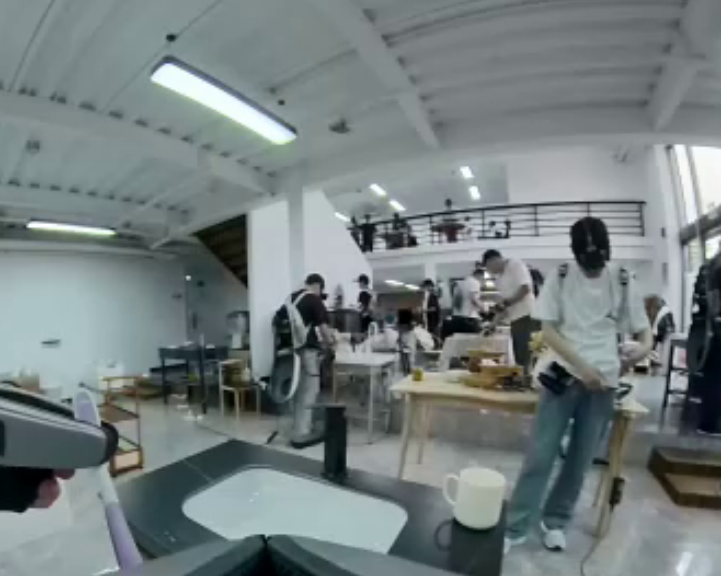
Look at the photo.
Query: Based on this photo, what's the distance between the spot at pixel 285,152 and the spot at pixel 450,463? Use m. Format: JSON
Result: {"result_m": 3.337}
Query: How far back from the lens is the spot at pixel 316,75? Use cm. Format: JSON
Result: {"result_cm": 235.0}
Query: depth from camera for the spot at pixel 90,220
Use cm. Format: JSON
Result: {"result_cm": 353.6}
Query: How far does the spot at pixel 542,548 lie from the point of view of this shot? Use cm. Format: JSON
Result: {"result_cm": 141.3}
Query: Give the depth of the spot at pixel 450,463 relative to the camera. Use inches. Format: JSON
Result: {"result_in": 99.4}
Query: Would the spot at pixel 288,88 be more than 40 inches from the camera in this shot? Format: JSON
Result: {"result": true}
